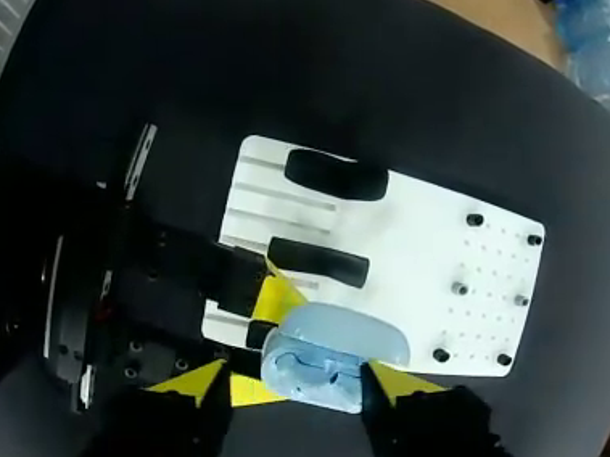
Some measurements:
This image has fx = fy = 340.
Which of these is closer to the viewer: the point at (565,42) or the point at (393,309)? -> The point at (393,309)
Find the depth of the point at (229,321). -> 9.5 inches
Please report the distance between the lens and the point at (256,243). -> 9.6 inches
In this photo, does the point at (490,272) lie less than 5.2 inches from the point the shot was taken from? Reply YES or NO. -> NO
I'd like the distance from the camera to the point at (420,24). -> 10.5 inches
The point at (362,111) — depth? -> 10.3 inches
